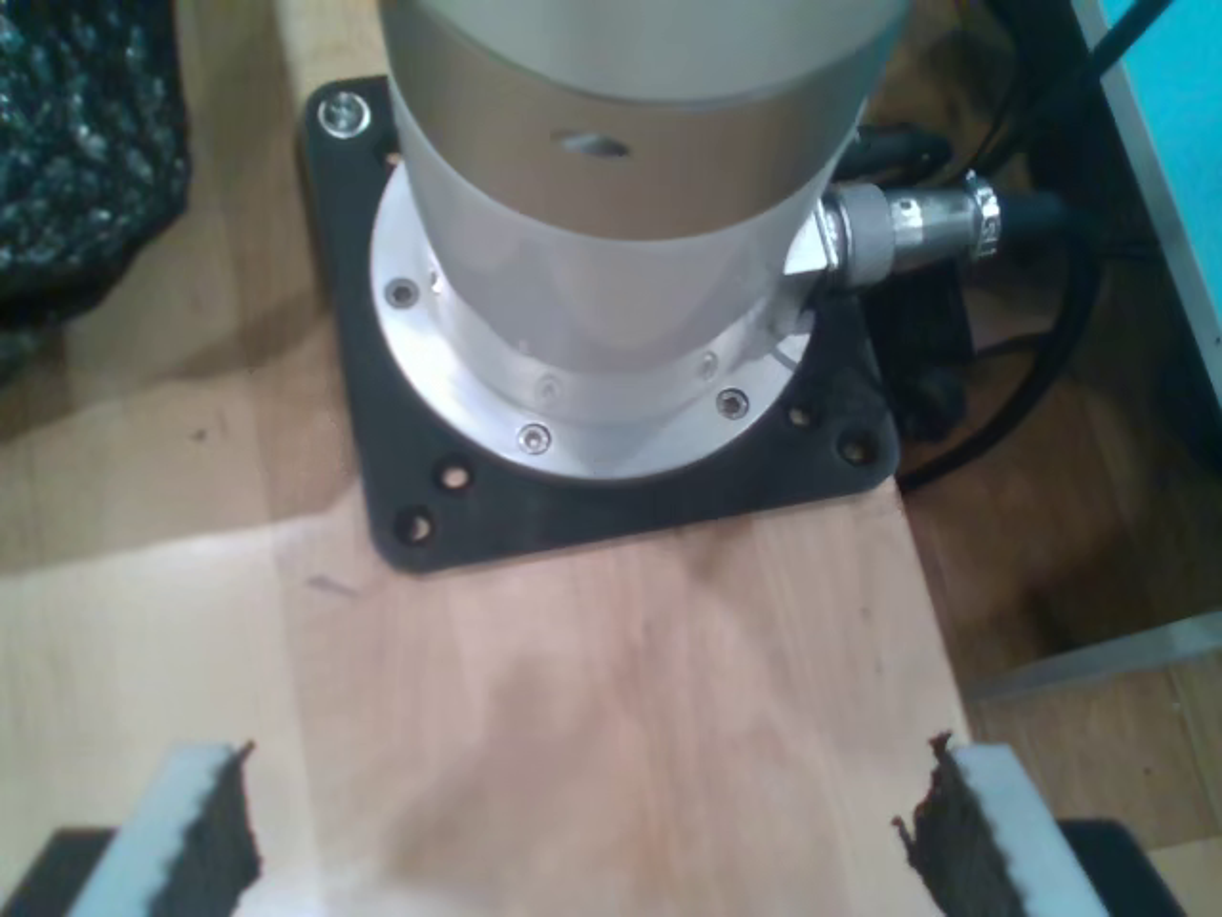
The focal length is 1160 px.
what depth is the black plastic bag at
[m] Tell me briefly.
Looks like 0.230 m.
